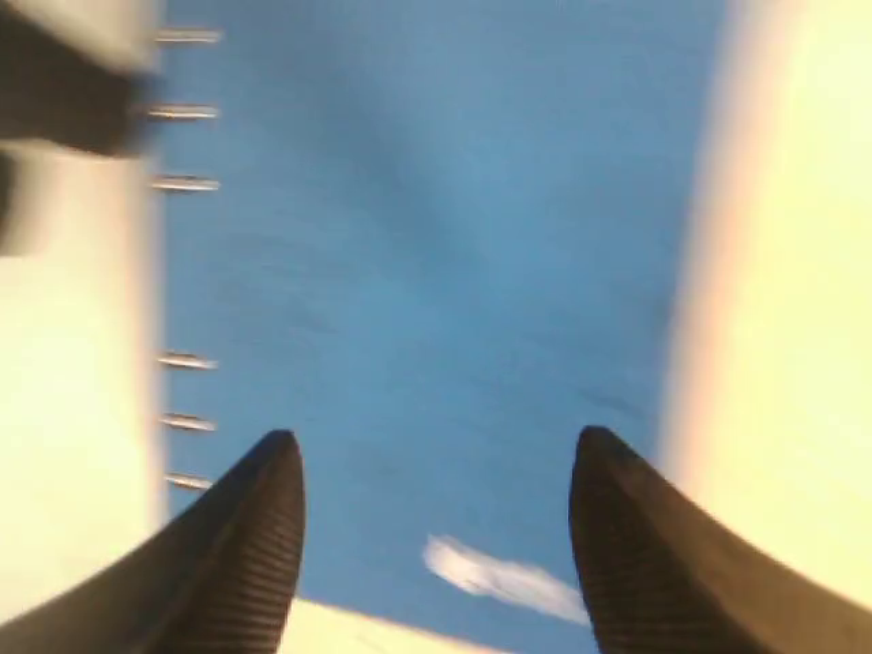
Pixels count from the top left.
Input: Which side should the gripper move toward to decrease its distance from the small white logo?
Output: right
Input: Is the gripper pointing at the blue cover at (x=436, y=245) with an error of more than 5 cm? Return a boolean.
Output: false
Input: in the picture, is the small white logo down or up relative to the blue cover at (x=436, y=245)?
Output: down
